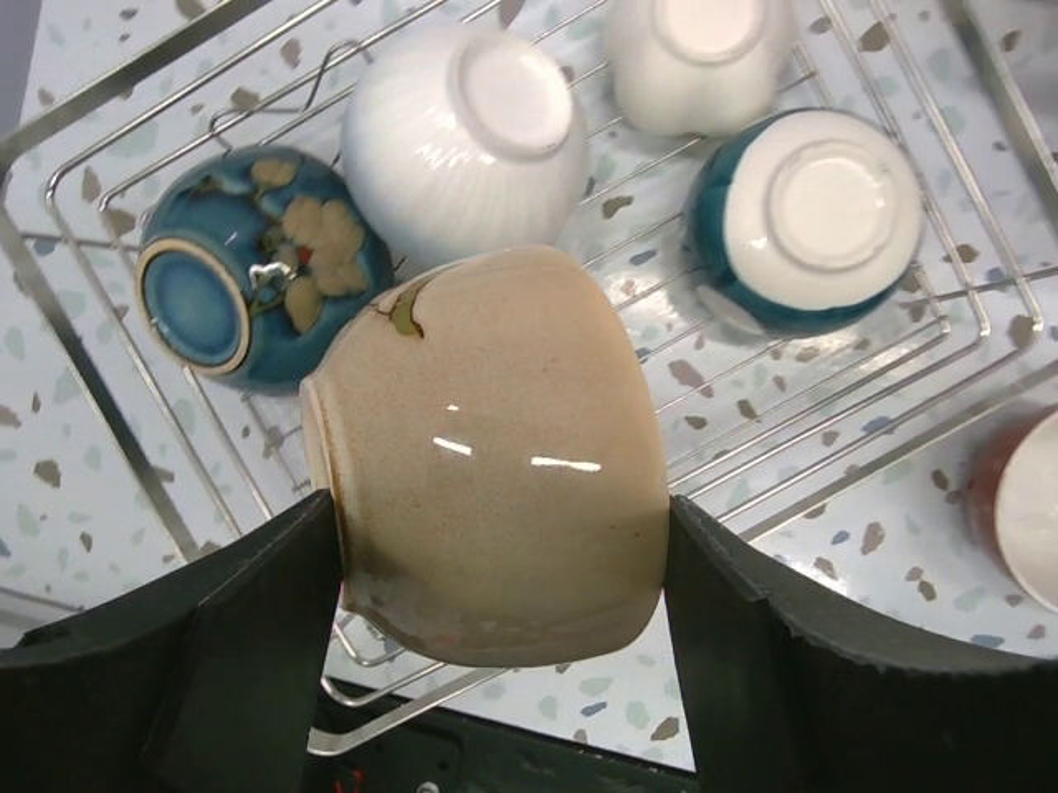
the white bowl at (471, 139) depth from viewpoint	26 cm.
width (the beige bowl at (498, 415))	7 cm.
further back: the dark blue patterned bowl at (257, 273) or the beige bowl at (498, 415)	The dark blue patterned bowl.
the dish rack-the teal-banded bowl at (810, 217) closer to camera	The teal-banded bowl.
